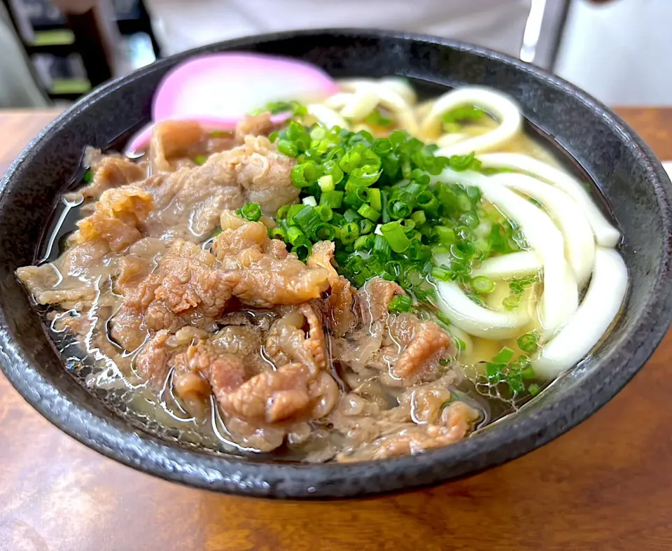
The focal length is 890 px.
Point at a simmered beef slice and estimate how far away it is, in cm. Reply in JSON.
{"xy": [220, 187], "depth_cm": 28.6}
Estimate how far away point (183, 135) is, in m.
0.312
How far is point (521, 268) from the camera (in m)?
0.279
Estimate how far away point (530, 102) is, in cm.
32.2
